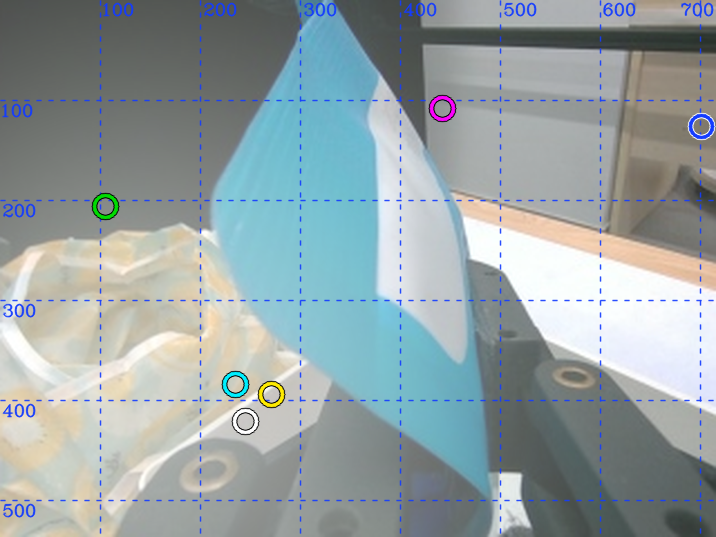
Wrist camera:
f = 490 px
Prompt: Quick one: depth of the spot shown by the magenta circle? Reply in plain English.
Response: It's about 172.0 centimeters away.

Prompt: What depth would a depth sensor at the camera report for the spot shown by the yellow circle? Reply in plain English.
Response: Close to 25.6 centimeters.

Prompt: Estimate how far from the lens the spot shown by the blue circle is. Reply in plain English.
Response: Its depth is about 118.7 centimeters.

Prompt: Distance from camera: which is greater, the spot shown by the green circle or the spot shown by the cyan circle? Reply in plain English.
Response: Probably the spot shown by the green circle.

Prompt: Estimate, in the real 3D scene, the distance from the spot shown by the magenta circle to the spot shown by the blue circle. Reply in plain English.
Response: ~82.5 centimeters

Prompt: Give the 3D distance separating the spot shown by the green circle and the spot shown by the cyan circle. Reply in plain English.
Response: Around 120.0 centimeters.

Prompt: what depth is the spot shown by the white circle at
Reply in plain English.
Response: The camera is 24.8 centimeters from the spot shown by the white circle.

